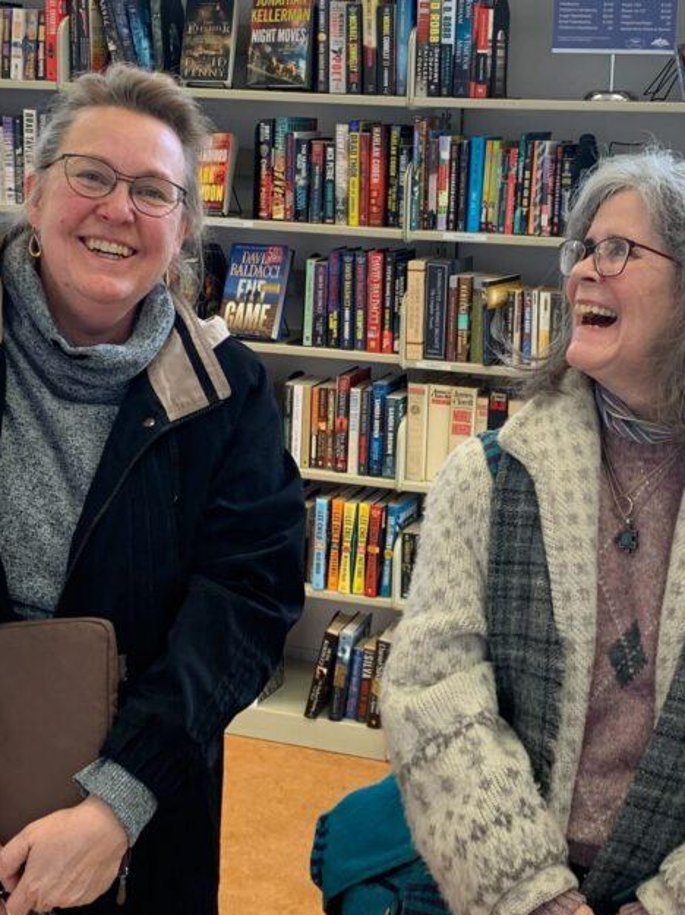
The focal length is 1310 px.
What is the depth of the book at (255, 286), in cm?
367.6
